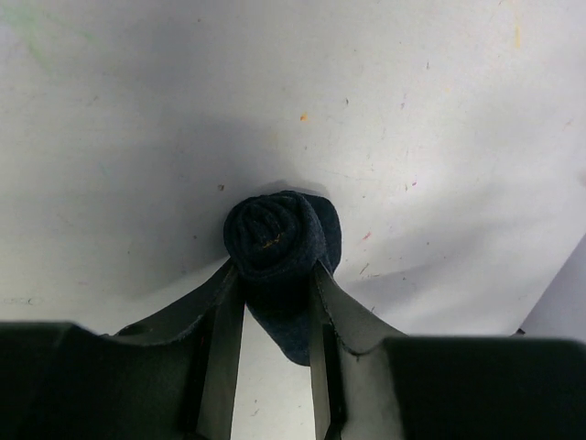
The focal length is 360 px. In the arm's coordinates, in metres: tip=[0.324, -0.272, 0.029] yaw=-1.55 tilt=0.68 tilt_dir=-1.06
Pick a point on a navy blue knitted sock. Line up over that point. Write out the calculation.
Navy blue knitted sock: pixel (277, 234)
Going straight down, the gripper lands at: (277, 264)
Error right in the picture ≈ -0.002 m
Error up in the picture ≈ 0.019 m
Picture right, in the arm's axes = (cos(yaw), sin(yaw)) = (cos(-1.55), sin(-1.55)) = (0.021, -1.000)
Picture up, in the arm's axes = (-sin(yaw), cos(yaw)) = (1.000, 0.021)
Move = error right * picture right + error up * picture up = -0.002 * (0.021, -1.000) + 0.019 * (1.000, 0.021) = (0.019, 0.002) m
Target = tip + move = (0.324, -0.272) + (0.019, 0.002) = (0.343, -0.270) m
Distance to move = sqrt(0.019^2 + 0.002^2) = 0.019 m
Lined up to begin with (within 0.02 m)? 0.019 < 0.02, so yes
